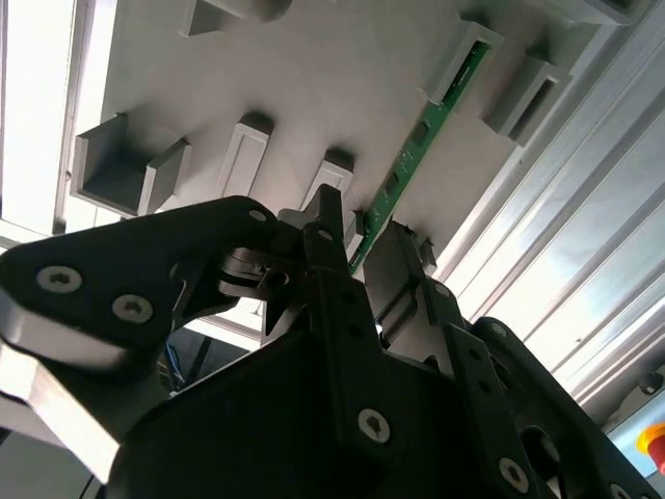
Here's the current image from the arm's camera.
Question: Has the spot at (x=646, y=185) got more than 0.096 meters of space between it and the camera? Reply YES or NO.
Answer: YES

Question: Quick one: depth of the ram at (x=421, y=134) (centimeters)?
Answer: roughly 20.1 centimeters

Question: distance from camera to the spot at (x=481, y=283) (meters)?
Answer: roughly 0.270 meters

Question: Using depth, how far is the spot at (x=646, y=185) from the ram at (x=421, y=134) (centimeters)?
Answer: roughly 13.7 centimeters

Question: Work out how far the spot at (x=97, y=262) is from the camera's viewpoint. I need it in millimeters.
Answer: roughly 75 millimeters

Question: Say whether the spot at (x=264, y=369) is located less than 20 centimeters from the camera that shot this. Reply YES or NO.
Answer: YES

